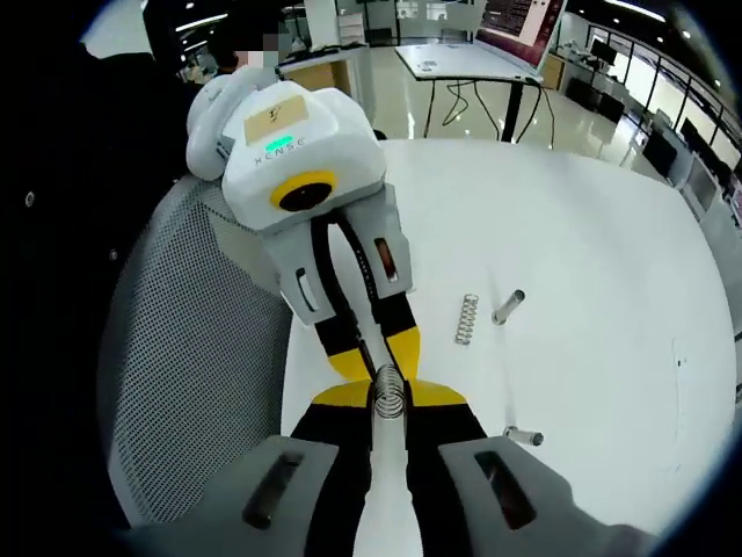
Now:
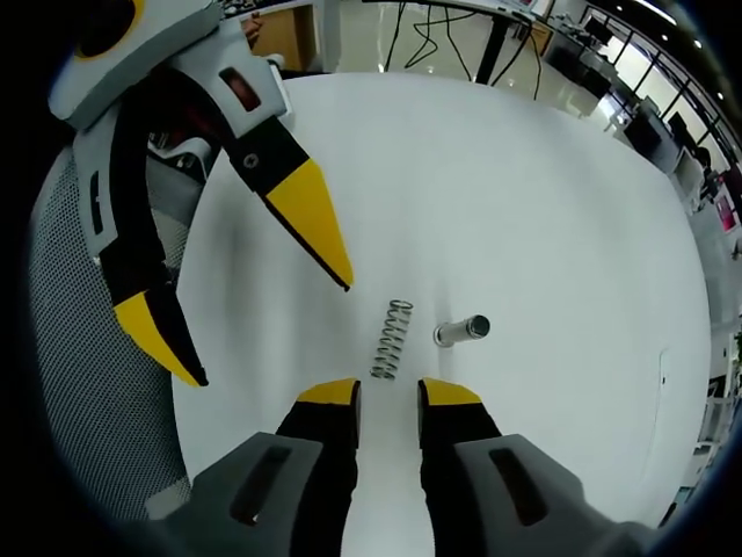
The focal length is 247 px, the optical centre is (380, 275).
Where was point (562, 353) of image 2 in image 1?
[579, 333]
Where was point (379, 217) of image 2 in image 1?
[452, 250]
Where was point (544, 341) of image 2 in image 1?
[564, 325]
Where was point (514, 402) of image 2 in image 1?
[547, 364]
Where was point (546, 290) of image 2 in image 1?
[562, 292]
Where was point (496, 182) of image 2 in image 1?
[524, 224]
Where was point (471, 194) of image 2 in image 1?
[508, 233]
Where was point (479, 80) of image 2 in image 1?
[505, 138]
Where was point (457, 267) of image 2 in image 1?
[502, 279]
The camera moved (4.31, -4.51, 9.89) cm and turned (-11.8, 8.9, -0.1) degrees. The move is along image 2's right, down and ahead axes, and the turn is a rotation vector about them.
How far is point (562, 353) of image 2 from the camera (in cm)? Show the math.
In image 1: (579, 333)
Lens distortion: too large to triangulate
Estimated depth ≈ 15.7 cm
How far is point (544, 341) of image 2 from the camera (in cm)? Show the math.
In image 1: (564, 325)
Lens distortion: too large to triangulate
Estimated depth ≈ 16.1 cm
